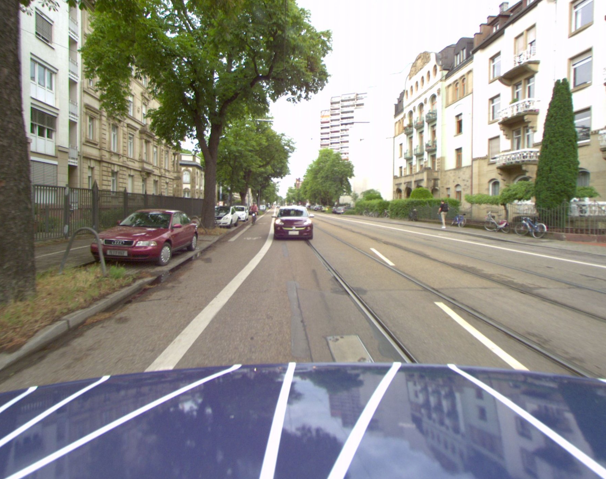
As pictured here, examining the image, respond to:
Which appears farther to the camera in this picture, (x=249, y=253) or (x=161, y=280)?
(x=249, y=253)

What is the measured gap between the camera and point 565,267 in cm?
867

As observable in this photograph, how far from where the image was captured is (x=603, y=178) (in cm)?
1789

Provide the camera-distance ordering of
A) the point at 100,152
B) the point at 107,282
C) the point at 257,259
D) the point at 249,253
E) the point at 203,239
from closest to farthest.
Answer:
the point at 107,282 < the point at 257,259 < the point at 249,253 < the point at 203,239 < the point at 100,152

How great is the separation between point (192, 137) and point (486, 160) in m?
25.2

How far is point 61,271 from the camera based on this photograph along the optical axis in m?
7.10

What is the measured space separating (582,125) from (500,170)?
17.6ft

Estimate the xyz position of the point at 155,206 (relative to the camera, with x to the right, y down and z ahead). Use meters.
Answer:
(-9.58, -2.18, 19.57)

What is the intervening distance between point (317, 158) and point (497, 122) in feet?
171

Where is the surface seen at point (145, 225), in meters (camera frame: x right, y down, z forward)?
(-4.91, -0.46, 9.43)

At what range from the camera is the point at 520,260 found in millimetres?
9581

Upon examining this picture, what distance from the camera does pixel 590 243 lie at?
43.4ft

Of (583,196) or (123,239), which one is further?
(583,196)

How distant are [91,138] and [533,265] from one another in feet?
88.2

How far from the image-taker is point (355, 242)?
1297 cm

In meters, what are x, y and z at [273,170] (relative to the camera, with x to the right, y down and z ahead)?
(-5.21, -11.71, 51.42)

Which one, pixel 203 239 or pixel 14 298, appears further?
pixel 203 239

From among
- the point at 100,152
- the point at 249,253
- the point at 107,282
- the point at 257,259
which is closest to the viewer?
the point at 107,282

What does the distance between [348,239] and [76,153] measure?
62.7 ft

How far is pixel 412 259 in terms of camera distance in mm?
9364

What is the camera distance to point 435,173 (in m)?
34.0

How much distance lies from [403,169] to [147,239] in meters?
43.1

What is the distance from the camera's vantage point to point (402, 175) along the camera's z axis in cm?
4545
